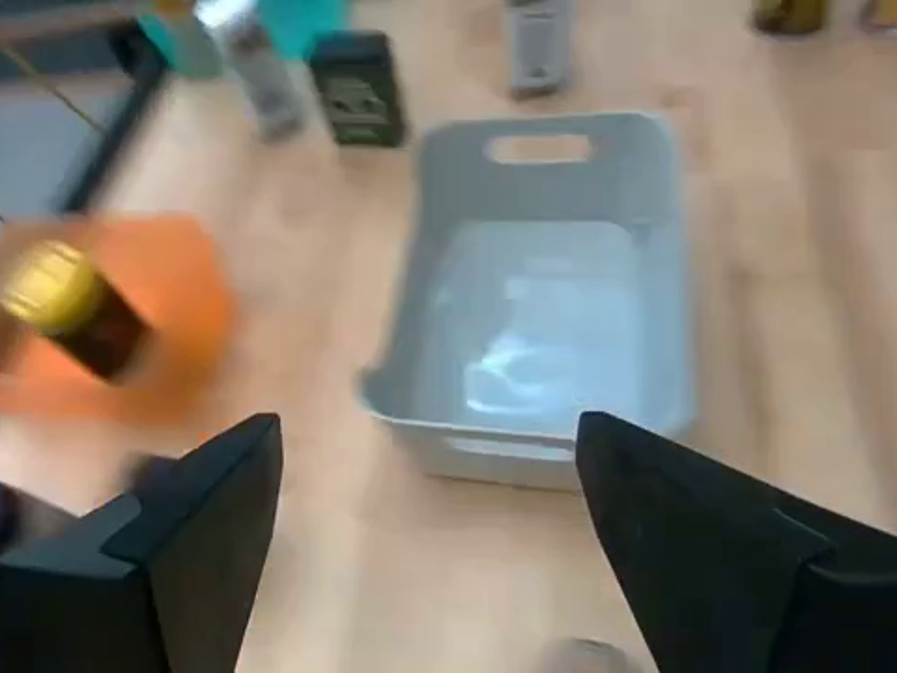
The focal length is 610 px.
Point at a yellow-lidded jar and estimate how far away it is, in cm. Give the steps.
Position in the image: (56, 296)
Endpoints: (18, 264), (137, 347)
Span in pixels = √((137 - 18)² + (347 - 264)²) = 145 px
Physical span ≈ 7.6 cm
Depth = focal length · physical span / span in pixels = 610 · 7.6 / 145 = 32.0 cm
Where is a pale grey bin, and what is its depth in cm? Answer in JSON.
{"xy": [542, 328], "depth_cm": 35.6}
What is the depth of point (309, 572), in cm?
31.2
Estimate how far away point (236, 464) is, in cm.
8.4
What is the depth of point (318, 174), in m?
0.482
